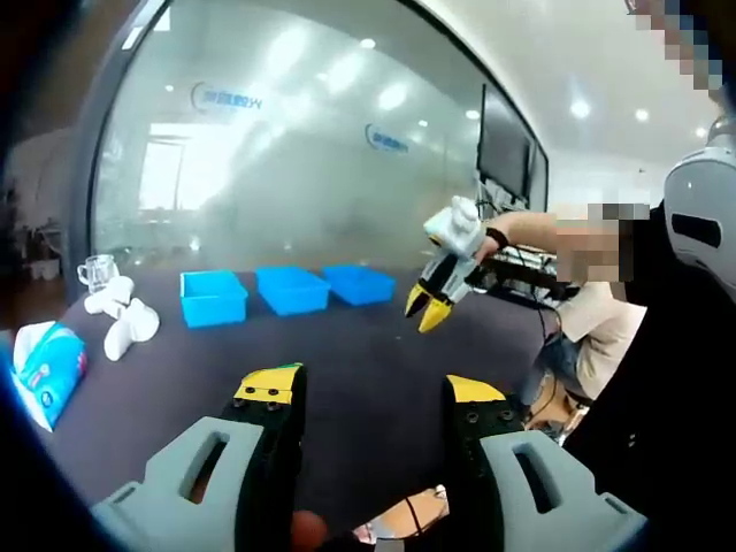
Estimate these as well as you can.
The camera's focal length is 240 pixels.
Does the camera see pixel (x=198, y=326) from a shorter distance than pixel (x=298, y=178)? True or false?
True

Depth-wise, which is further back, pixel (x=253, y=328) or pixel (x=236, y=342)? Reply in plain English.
Between pixel (x=253, y=328) and pixel (x=236, y=342), the one lying at greater depth is pixel (x=253, y=328).

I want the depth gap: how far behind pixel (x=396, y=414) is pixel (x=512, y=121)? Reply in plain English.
Pixel (x=512, y=121) is farther from the camera than pixel (x=396, y=414) by 63.2 cm.

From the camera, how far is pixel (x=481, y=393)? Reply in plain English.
The distance from the camera to pixel (x=481, y=393) comes out to 8.2 cm.

